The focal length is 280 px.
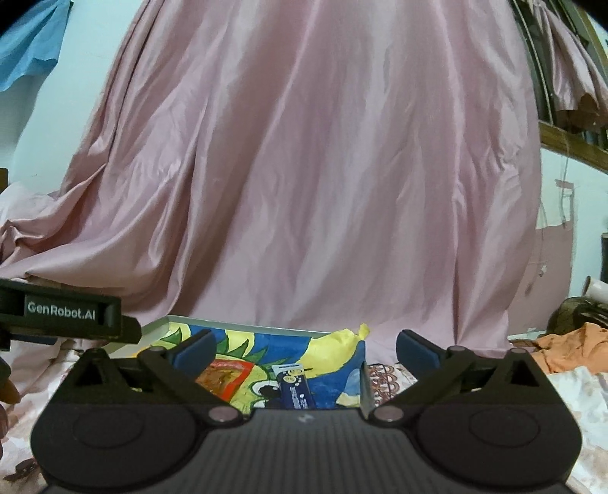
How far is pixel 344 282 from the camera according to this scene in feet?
1.77

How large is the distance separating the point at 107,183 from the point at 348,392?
0.57 m

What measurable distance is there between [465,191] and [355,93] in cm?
32.2

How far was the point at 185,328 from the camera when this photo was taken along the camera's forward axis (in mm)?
473

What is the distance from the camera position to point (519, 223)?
460 millimetres

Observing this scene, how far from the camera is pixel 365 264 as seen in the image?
534 mm

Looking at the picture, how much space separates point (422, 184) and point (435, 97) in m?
0.21

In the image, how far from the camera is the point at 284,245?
21.48 inches

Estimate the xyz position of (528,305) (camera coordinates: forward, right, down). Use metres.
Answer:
(0.590, 0.610, 0.115)

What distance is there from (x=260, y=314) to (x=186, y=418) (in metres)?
0.51

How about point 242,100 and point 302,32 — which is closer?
point 242,100

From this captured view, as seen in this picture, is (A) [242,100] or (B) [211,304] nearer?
(A) [242,100]

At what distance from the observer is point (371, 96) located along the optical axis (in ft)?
1.46

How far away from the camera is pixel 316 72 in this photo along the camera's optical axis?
50.3cm

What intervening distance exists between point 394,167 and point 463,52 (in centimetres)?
41.4

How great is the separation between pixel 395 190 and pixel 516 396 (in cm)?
49.2

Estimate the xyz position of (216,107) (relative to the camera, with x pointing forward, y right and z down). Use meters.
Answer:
(0.427, -0.160, -0.278)

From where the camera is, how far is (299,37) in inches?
19.81

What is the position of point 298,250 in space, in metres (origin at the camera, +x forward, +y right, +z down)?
(0.535, -0.016, -0.026)

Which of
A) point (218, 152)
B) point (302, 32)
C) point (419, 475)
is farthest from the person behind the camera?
point (302, 32)

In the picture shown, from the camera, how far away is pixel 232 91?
1.414 ft

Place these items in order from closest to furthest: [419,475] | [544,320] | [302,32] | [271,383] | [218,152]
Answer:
[419,475], [271,383], [218,152], [302,32], [544,320]

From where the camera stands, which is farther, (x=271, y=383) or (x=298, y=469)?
(x=271, y=383)
